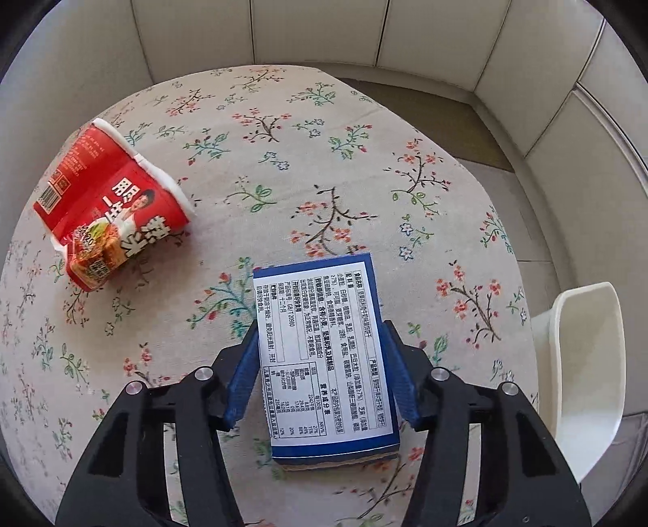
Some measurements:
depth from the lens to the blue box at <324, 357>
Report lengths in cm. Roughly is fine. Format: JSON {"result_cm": 10}
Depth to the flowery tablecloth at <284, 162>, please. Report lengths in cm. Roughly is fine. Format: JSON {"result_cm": 17}
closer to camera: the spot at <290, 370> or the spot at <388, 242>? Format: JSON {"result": "spot at <290, 370>"}
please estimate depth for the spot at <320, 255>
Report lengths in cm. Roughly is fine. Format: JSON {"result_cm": 14}
